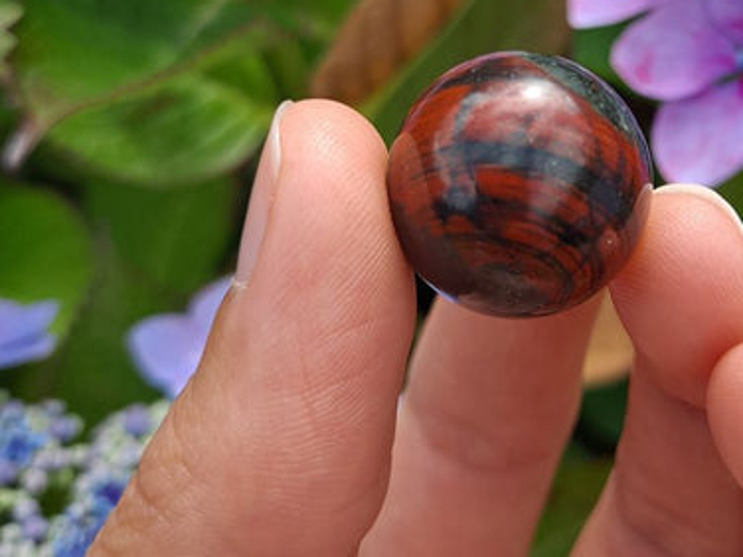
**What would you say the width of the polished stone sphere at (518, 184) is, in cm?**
2.4 centimetres.

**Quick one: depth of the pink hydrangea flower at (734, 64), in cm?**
23.6 centimetres.

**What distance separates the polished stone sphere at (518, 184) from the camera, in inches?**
6.8 inches.

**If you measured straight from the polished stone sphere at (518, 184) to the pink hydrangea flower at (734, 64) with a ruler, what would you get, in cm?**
6.9 centimetres.

